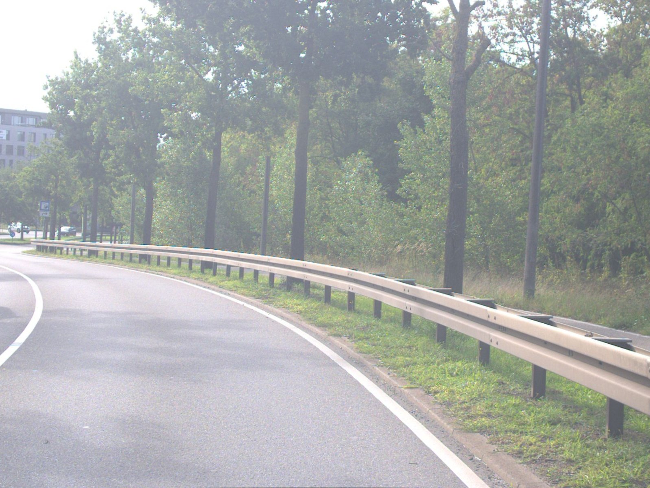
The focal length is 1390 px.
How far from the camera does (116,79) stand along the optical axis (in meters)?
51.9

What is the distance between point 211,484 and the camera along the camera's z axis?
810 centimetres

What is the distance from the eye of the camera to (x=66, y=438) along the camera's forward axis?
982 cm

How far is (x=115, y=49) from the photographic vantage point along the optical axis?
52692mm

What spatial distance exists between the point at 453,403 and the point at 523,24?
37.6m

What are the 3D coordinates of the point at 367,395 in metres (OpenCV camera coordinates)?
(0.36, 1.28, 11.85)

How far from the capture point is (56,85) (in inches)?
2502

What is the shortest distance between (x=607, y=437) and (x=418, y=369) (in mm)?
3937

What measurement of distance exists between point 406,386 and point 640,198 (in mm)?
27608

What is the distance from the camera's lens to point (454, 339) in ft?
49.6

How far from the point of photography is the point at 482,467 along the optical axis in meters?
8.52

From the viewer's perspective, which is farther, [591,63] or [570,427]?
[591,63]

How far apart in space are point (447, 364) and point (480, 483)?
521cm

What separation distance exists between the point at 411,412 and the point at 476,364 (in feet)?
7.88

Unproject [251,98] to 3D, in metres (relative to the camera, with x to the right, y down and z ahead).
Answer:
(-2.16, -4.26, 41.00)

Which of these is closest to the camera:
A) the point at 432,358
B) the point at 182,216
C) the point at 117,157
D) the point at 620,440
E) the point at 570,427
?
the point at 620,440

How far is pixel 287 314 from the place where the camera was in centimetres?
2157

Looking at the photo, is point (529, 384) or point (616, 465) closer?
point (616, 465)

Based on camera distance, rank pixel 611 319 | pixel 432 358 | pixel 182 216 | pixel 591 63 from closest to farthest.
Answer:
1. pixel 432 358
2. pixel 611 319
3. pixel 591 63
4. pixel 182 216

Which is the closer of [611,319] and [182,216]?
[611,319]

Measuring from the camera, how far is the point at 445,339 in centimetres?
1550

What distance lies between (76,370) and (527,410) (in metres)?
5.52

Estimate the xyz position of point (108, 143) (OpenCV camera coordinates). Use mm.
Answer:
(-9917, -4567, 63597)
